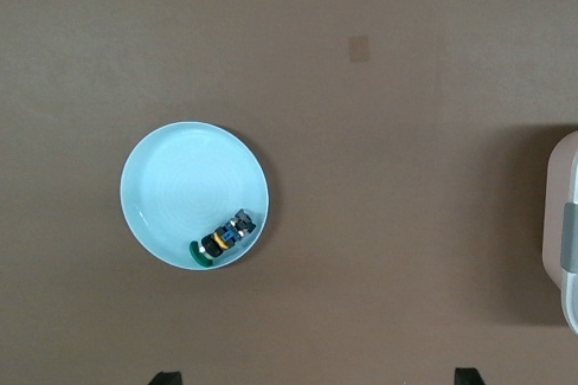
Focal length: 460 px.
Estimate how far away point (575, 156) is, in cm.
41.5
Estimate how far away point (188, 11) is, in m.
0.545
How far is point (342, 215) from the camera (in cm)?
57.9
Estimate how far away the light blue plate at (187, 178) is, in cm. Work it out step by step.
Real span ≈ 18.3 cm
Opposite edges: (194, 122), (194, 269)
Span in pixels = 269 - 122 = 147 px
Depth = focal length · real span / span in pixels = 460 · 18.3 / 147 = 57.3 cm
